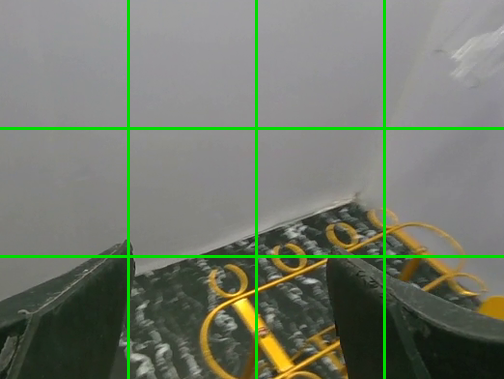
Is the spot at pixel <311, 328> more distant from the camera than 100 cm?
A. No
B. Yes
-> A.
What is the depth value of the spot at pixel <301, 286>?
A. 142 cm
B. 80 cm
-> B.
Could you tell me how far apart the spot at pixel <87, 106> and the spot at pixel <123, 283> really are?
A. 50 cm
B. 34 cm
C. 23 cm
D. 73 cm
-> A.
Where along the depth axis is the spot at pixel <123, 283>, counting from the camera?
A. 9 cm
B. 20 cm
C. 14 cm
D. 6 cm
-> C.
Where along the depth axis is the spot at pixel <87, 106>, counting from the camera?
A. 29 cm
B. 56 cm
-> B.
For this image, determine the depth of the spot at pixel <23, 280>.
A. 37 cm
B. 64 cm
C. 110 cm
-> B.
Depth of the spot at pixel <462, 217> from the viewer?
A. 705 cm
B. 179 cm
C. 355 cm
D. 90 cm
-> D.
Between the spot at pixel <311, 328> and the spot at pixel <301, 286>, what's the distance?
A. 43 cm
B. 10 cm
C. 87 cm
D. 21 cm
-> B.
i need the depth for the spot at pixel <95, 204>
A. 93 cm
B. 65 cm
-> B.
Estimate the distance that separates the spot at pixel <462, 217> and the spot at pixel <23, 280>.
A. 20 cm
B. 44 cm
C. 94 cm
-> C.
